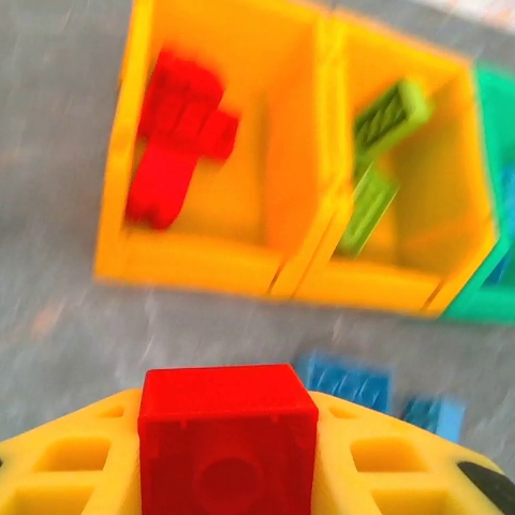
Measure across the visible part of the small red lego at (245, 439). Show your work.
True size ≈ 2.9 cm
Edges: (140, 439), (315, 439)
Size in pixels = 315 - 140 = 175 px
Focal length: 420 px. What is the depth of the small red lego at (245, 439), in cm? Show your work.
Distance = focal length × true size / size in pixels = 420 × 2.9 / 175 = 7.0 cm
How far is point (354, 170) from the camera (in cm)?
32.3
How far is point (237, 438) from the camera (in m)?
0.066
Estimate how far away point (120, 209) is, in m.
0.207
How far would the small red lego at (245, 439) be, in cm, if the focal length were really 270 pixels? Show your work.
Distance = focal length × true size / size in pixels = 270 × 2.9 / 175 = 4.5 cm
